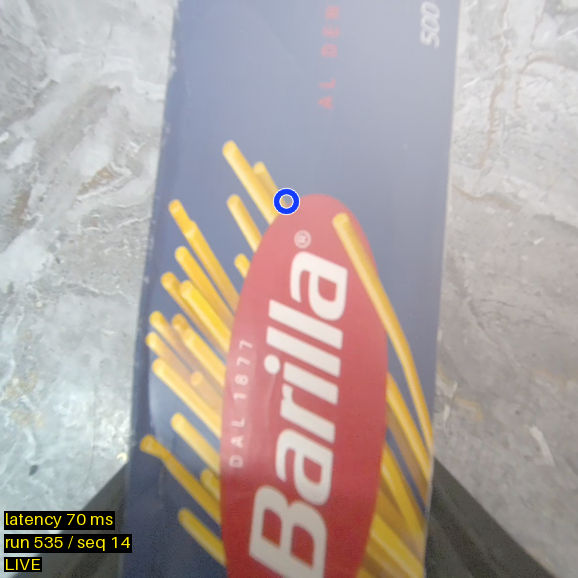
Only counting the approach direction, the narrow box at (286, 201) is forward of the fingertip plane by 0.009 m.
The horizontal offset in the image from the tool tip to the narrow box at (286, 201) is 0.003 m to the right.
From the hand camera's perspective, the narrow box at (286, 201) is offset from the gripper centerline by 0.071 m up.
